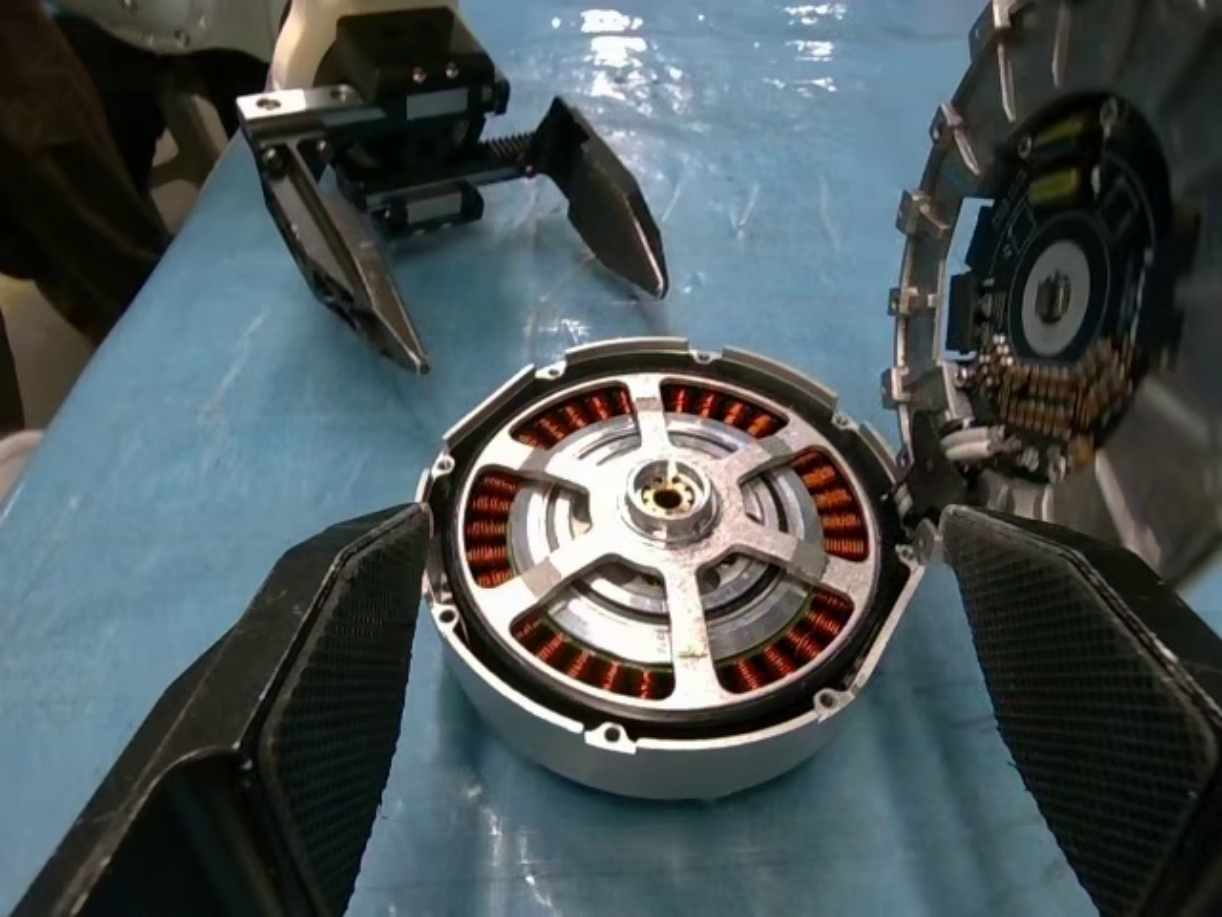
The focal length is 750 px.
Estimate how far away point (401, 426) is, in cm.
21.0
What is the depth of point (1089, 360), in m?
0.099
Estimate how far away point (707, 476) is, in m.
0.144
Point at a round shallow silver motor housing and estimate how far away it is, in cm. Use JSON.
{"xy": [676, 572], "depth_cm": 13.2}
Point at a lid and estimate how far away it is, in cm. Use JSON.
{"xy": [1054, 381], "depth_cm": 10.6}
